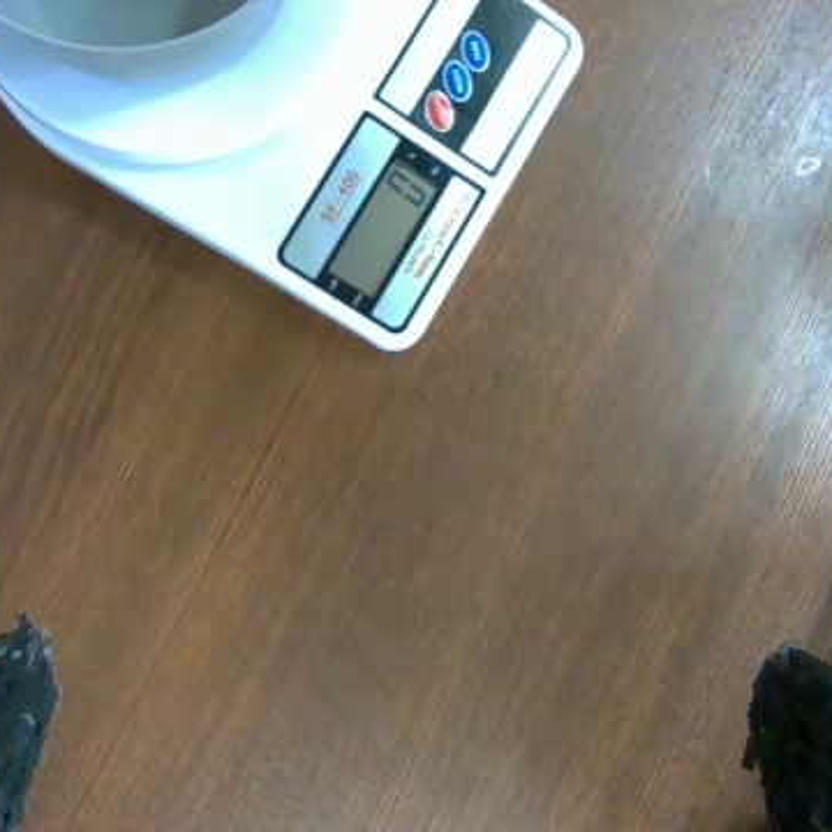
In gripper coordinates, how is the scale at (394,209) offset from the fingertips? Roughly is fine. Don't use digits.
left: eight millimetres; up: seventeen millimetres; forward: two hundred twenty-two millimetres
